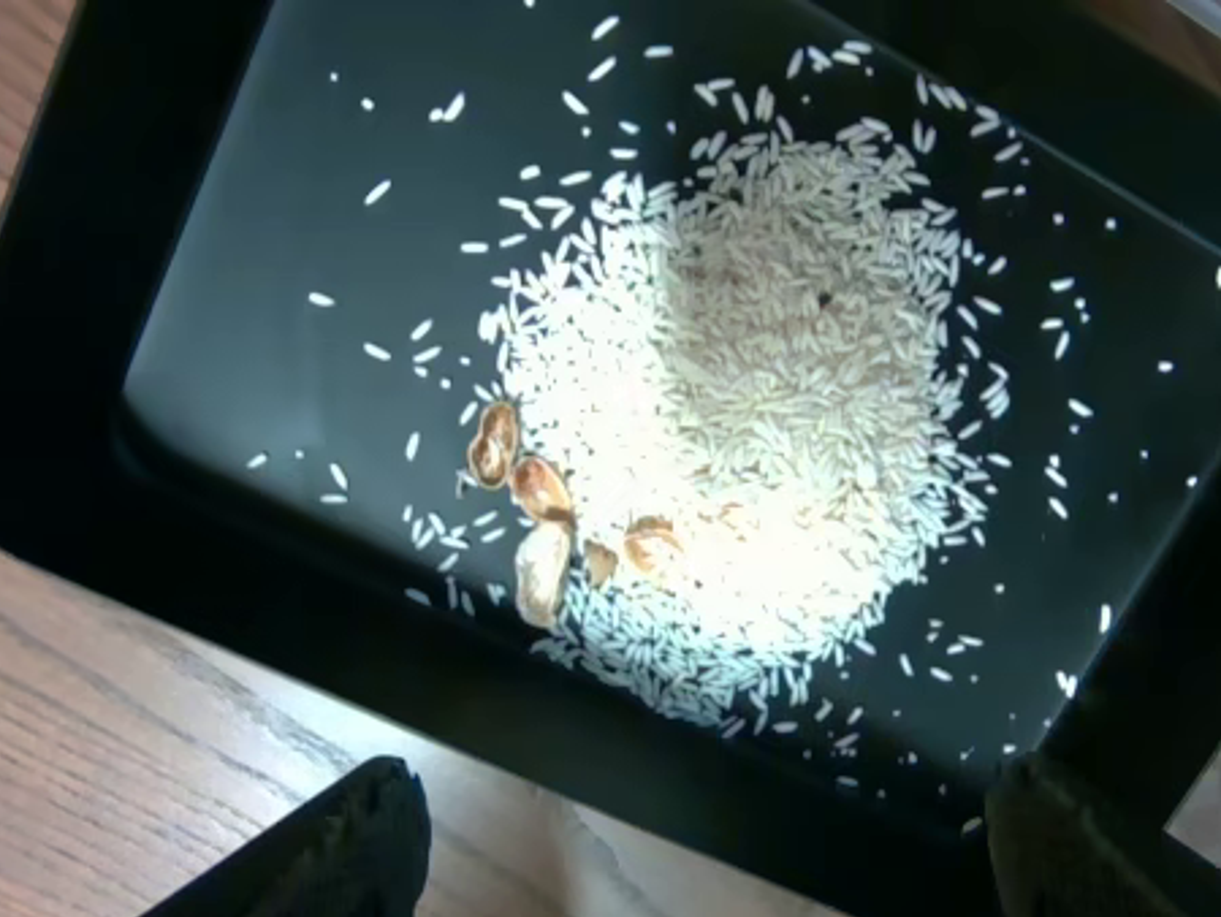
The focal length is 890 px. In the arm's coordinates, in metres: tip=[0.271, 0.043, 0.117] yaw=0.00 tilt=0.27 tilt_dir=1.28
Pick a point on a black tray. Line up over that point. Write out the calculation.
Black tray: pixel (101, 424)
Spot straight below the gripper: (658, 531)
Offset right in the image ≈ -0.129 m
Offset up in the image ≈ 0.026 m
Image right, in the arm's axes = (cos(yaw), sin(yaw)) = (cos(0.00), sin(0.00)) = (1.000, 0.000)
Image up, in the arm's axes = (-sin(yaw), cos(yaw)) = (0.000, 1.000)
Move = offset right × image right + offset up × image up = -0.129 × (1.000, 0.000) + 0.026 × (0.000, 1.000) = (-0.129, 0.026) m
Target = tip + move = (0.271, 0.043) + (-0.129, 0.026) = (0.142, 0.069) m
Distance to move = √((-0.129)² + 0.026²) = 0.132 m
Lined up already (within 0.02 m)? 0.132 ≥ 0.02, so no
